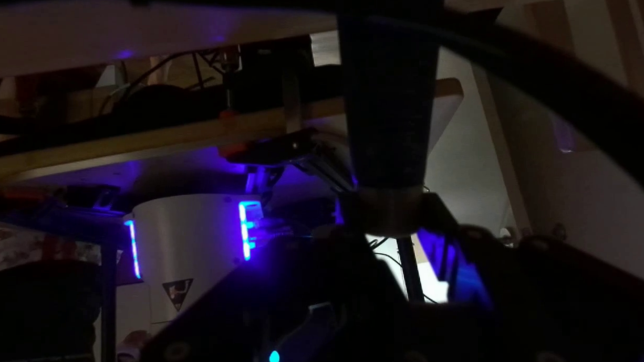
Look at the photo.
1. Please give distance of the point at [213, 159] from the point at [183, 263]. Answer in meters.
It comes to 0.134 meters.
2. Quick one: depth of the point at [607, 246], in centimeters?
The depth is 92.0 centimeters.
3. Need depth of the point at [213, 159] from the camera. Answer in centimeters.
I'd say 43.9 centimeters.
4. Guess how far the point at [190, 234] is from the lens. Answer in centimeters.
Somewhere near 47.0 centimeters.
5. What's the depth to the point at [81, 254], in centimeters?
Approximately 129.4 centimeters.
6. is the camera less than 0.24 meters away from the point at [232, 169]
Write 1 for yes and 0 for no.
0
